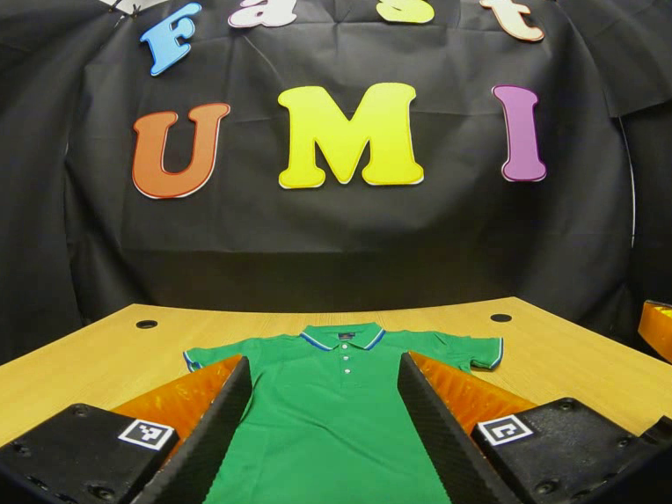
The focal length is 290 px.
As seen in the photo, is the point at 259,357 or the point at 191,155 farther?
the point at 191,155

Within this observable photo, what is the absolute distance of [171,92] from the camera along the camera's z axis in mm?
575

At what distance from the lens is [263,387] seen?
1.140 ft

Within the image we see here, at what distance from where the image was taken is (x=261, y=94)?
588 mm

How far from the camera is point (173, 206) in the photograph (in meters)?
0.624

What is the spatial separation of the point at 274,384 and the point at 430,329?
1.141 feet

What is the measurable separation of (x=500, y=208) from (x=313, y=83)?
0.599 meters

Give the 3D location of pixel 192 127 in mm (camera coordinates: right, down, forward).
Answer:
(-379, -362, 602)

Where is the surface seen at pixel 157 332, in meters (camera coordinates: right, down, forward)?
(-0.384, 0.207, 0.506)

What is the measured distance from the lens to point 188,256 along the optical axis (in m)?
0.645

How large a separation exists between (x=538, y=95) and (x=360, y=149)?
647mm

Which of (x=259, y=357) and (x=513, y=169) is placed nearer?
(x=259, y=357)

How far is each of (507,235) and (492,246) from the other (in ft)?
0.195

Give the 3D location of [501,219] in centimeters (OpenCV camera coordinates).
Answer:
(43.5, -8.8, 64.3)

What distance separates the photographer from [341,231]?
2.085ft

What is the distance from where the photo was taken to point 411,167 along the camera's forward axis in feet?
1.999

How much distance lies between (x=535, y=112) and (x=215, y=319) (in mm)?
1092

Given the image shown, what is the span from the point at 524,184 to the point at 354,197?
1.557ft

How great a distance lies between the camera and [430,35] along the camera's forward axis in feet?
1.842

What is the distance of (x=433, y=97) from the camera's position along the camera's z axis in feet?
1.924
